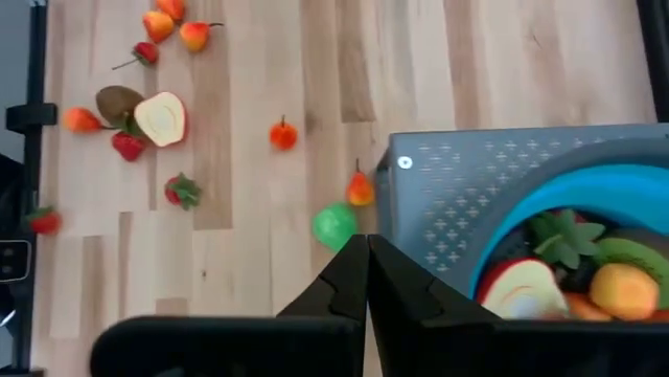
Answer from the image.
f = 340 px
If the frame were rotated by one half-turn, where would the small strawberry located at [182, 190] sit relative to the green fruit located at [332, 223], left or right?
Right.
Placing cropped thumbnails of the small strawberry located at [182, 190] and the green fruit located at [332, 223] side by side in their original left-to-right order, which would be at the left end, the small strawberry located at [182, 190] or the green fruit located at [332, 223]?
The small strawberry.
